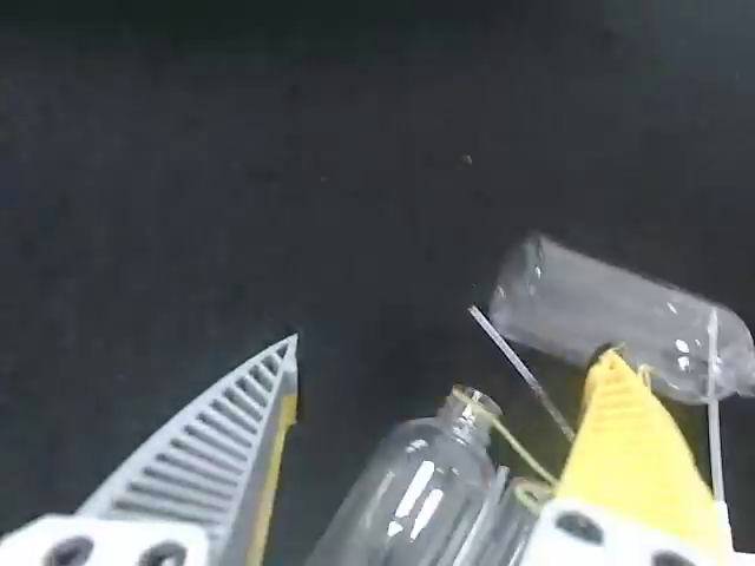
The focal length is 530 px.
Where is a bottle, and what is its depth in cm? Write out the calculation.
Pixel: (407, 513)
Edge pixels: (364, 470), (465, 533)
Apparent size = sqrt((465 - 364)**2 + (533 - 470)**2) = 119 px
Real size ~ 3.7 cm
Distance from the camera = focal length * real size / apparent size = 530 * 3.7 / 119 = 16.5 cm
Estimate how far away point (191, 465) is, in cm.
9.1
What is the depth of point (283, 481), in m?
0.191
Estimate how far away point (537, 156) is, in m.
0.257
